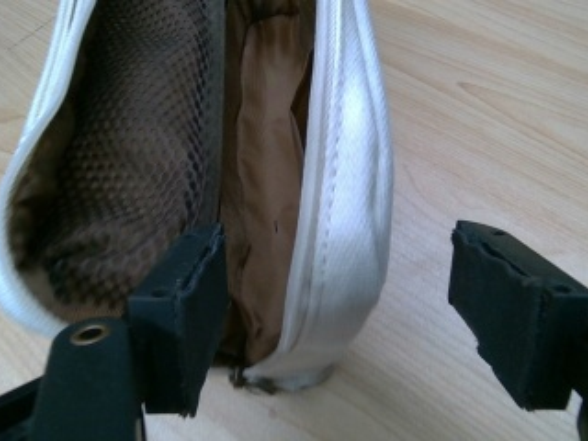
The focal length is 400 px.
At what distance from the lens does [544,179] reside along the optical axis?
0.178 metres

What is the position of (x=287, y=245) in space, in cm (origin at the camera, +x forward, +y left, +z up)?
(17.6, 0.3, -1.1)

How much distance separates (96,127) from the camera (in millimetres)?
133

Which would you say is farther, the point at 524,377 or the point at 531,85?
the point at 531,85

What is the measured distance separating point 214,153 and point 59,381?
0.341 ft

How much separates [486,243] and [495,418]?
0.088m

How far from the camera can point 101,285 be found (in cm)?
9.7

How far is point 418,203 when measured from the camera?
7.16 inches

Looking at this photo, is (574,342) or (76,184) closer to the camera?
(574,342)

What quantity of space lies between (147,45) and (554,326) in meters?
0.162

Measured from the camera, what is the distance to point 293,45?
0.231m

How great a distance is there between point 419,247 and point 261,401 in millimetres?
90

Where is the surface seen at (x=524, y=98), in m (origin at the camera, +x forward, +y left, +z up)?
(0.201, -0.119, 0.063)

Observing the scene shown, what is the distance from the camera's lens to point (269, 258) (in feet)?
0.570

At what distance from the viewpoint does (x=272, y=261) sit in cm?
17.3

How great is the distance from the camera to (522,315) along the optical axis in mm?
71

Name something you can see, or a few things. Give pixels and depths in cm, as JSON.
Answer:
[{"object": "white pouch", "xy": [348, 184], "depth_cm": 9.0}]

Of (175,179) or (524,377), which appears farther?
(175,179)
